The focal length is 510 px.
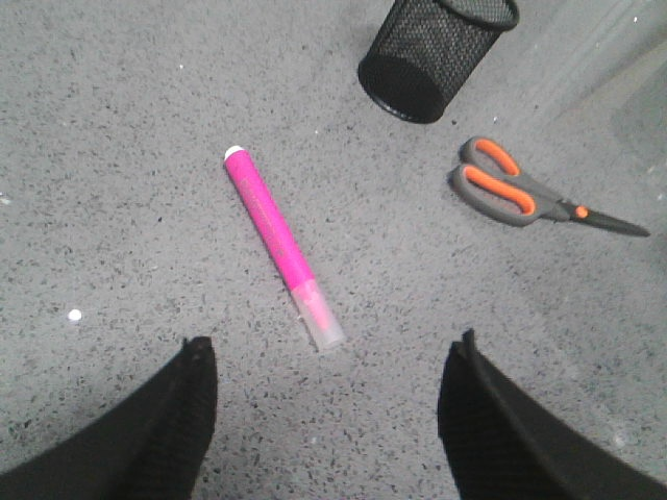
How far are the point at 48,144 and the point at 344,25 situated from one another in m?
0.27

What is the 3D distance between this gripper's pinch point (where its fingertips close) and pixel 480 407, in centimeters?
3.7

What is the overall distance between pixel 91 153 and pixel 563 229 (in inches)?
12.97

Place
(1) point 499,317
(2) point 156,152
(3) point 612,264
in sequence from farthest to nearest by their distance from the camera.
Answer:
(3) point 612,264, (1) point 499,317, (2) point 156,152

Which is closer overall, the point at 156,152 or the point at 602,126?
the point at 156,152

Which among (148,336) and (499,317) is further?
(499,317)

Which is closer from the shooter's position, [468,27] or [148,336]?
[148,336]

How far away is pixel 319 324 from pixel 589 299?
8.36 inches

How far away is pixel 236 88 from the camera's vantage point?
0.35 meters

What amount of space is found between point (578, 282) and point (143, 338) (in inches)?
11.51

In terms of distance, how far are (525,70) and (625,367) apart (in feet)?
1.03

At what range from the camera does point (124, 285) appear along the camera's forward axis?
0.803ft

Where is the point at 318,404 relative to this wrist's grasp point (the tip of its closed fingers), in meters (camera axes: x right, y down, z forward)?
(-0.007, 0.051, 0.130)

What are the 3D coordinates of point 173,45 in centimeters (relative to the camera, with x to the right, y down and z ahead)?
(-10.9, -12.5, 35.2)

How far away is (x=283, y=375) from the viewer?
0.25 m

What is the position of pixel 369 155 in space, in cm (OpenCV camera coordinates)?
(2.5, -5.2, 36.2)

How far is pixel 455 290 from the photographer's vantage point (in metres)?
0.32

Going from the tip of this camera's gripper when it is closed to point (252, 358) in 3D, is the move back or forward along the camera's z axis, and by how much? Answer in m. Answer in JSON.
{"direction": "forward", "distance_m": 0.131}

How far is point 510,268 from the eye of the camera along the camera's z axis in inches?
13.80

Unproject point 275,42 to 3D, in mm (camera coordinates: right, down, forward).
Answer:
(-45, -144, 396)

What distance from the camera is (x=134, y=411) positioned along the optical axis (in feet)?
0.27

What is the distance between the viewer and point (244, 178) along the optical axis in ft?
0.96

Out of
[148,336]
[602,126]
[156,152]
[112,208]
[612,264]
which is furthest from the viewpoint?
[602,126]

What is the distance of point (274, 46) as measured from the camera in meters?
0.39

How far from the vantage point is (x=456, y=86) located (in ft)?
1.25

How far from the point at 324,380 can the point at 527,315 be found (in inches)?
5.98

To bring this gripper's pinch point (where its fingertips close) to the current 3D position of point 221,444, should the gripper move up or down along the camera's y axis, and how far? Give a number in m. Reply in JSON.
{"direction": "down", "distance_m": 0.059}
